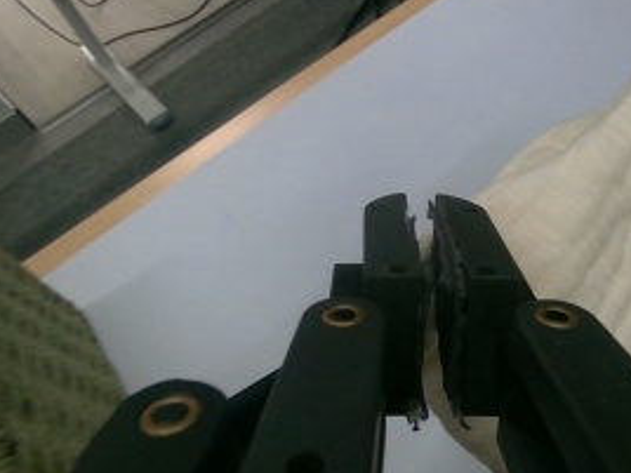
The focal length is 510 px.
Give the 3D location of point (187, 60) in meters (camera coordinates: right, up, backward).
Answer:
(-0.378, 0.531, -1.621)

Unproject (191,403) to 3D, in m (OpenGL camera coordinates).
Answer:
(-0.015, -0.020, -0.064)

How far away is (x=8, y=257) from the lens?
0.274 m

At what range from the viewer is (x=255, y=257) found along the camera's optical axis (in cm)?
31.9

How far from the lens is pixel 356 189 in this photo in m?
0.329

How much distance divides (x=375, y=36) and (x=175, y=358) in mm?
312

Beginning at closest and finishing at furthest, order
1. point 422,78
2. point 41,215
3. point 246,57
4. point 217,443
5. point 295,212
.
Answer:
point 217,443 → point 295,212 → point 422,78 → point 41,215 → point 246,57

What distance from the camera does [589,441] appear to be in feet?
0.162

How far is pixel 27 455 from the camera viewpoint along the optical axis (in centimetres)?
16.5

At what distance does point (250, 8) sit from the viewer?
1714mm

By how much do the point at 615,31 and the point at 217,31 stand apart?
1505mm

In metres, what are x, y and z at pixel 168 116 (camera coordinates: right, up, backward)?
(-0.390, 0.324, -1.459)

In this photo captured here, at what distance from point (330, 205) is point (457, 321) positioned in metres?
0.247

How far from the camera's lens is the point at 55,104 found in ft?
5.360

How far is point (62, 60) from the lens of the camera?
5.799ft

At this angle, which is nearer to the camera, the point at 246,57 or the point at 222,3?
the point at 246,57

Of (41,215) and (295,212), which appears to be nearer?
(295,212)

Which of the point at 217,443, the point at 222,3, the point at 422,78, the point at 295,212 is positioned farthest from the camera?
the point at 222,3

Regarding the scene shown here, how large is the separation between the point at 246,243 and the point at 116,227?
0.096 meters

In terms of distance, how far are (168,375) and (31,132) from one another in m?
1.507

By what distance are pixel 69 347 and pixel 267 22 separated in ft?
5.125

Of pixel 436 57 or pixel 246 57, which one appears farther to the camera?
pixel 246 57

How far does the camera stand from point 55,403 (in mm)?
205
